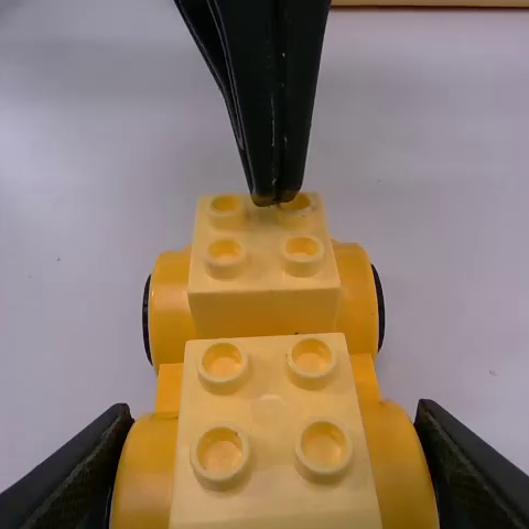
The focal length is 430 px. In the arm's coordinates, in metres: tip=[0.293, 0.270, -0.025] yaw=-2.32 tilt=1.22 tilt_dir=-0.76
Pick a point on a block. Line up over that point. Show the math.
Block: pixel (270, 456)
Where the gripper would land: (276, 428)
Gap right in the image ≈ -0.001 m
Gap up in the image ≈ -0.013 m
Image right, in the arm's axes = (cos(yaw), sin(yaw)) = (cos(-2.32), sin(-2.32)) = (-0.681, -0.732)
Image up, in the arm's axes = (-sin(yaw), cos(yaw)) = (0.732, -0.681)
Move = gap right × image right + gap up × image up = -0.001 × (-0.681, -0.732) + (-0.013) × (0.732, -0.681) = (-0.009, 0.010) m
Target = tip + move = (0.293, 0.270) + (-0.009, 0.010) = (0.284, 0.280) m
Distance to move = √((-0.009)² + 0.010²) = 0.013 m
Lined up before the move (within 0.02 m)? 0.013 < 0.02, so yes
